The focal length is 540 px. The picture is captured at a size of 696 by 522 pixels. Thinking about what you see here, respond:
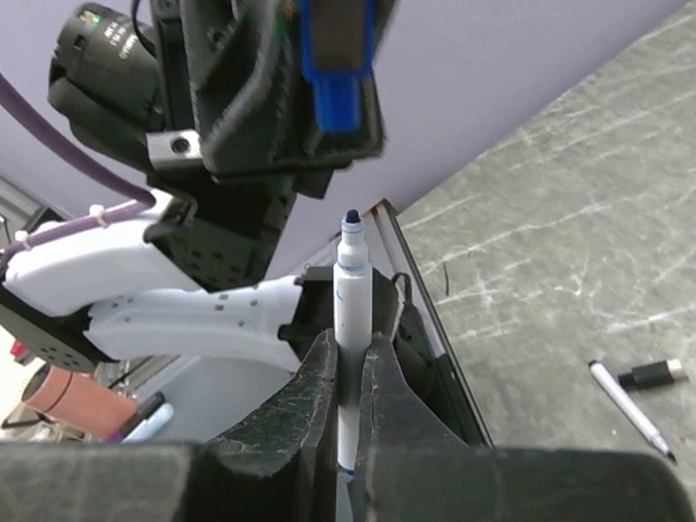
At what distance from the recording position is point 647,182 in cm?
46.2

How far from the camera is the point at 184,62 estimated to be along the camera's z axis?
0.187 m

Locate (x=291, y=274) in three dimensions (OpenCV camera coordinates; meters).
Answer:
(-0.077, 0.019, 0.749)

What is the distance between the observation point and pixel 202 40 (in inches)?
6.56

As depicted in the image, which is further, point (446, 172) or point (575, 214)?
point (446, 172)

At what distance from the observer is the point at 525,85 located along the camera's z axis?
0.637m

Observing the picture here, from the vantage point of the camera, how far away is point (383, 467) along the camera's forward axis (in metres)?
0.033

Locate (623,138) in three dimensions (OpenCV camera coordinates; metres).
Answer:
(0.268, -0.119, 0.513)

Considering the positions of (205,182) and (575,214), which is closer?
(205,182)

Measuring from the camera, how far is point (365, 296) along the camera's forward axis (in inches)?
5.00

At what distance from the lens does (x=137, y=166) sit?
28.0 cm

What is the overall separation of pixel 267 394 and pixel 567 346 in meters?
0.343

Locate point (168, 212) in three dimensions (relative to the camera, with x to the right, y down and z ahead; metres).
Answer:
(-0.108, -0.029, 0.332)

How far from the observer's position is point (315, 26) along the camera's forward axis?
3.89 inches

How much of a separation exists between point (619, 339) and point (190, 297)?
1.076 feet

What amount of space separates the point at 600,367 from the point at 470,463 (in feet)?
1.282

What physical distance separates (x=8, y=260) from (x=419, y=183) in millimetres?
458

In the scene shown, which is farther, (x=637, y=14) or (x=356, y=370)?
(x=637, y=14)

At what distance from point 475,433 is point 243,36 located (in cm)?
35.5

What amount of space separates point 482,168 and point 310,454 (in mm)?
596

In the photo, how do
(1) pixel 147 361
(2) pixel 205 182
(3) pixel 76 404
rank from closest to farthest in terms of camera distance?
(2) pixel 205 182 → (3) pixel 76 404 → (1) pixel 147 361

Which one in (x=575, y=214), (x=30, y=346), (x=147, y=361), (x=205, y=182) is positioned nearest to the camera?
(x=205, y=182)

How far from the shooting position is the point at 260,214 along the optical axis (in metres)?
0.298
